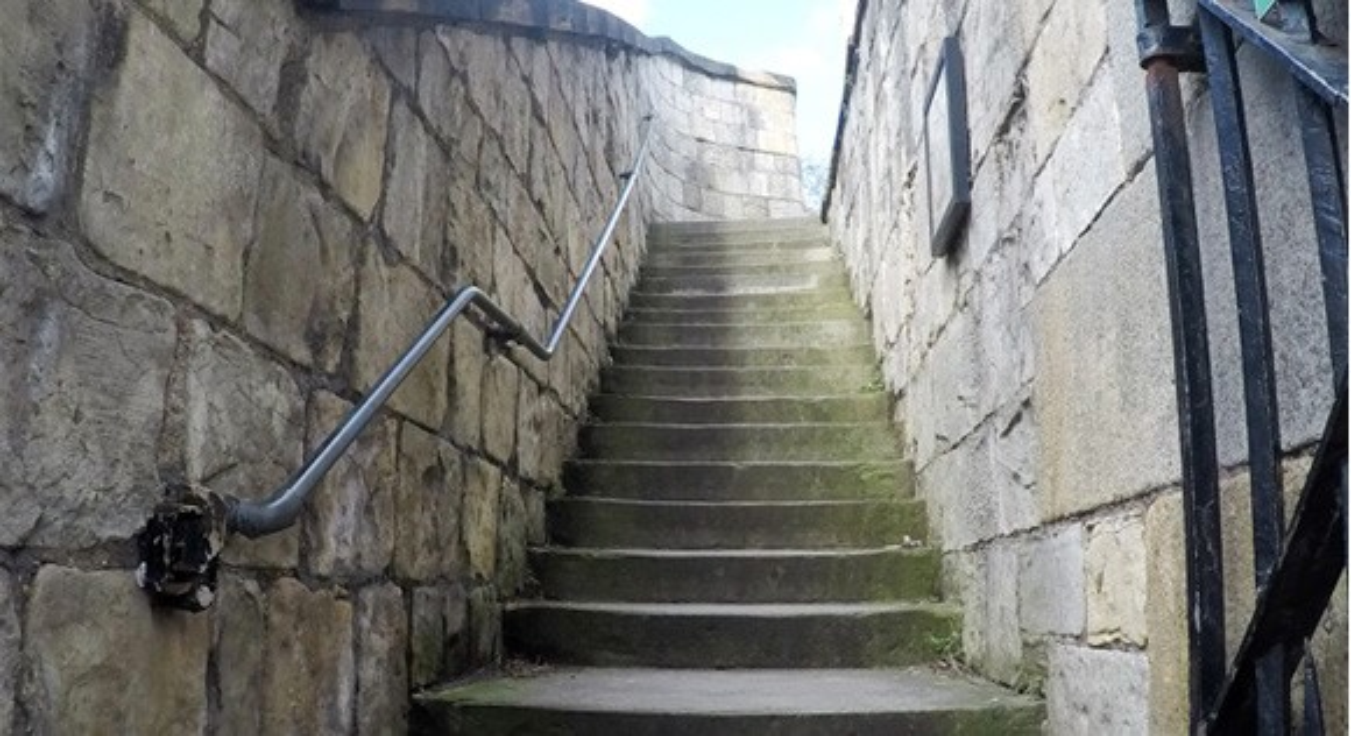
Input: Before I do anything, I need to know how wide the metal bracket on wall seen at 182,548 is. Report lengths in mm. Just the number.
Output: 130
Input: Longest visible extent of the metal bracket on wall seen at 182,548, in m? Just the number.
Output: 0.193
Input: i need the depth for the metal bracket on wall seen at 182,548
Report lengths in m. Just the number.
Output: 2.353
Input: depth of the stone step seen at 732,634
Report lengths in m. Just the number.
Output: 3.993
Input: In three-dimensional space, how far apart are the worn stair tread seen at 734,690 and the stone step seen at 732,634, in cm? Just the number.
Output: 36.6
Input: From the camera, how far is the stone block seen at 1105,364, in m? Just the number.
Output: 2.803
